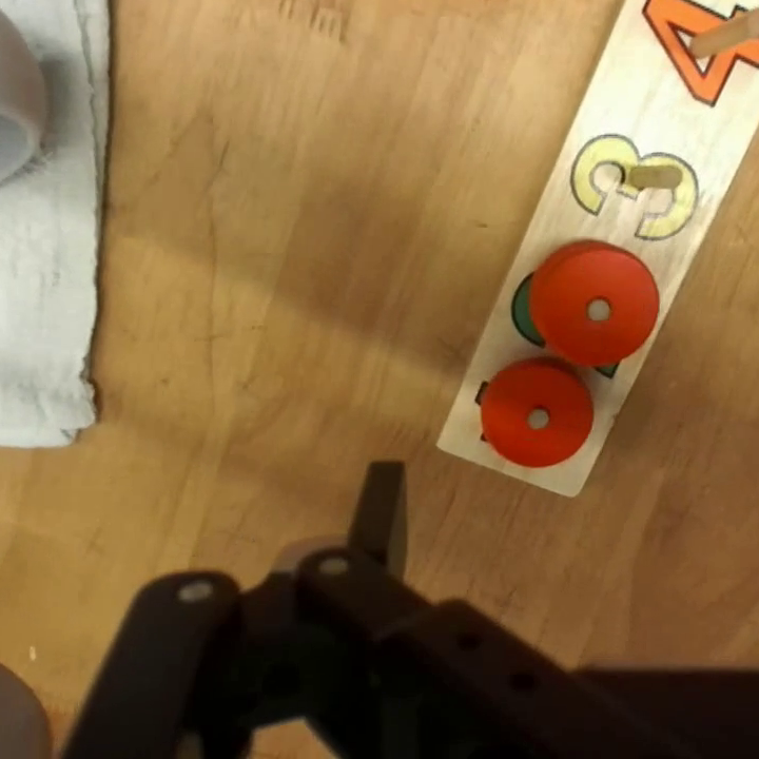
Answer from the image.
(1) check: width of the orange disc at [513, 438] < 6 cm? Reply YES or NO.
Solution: YES
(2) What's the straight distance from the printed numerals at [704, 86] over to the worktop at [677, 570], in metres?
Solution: about 0.171 m
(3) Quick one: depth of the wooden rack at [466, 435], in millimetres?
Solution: about 268 mm
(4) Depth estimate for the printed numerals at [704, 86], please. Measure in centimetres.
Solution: about 23.4 cm
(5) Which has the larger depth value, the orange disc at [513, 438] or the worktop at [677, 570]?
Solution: the worktop
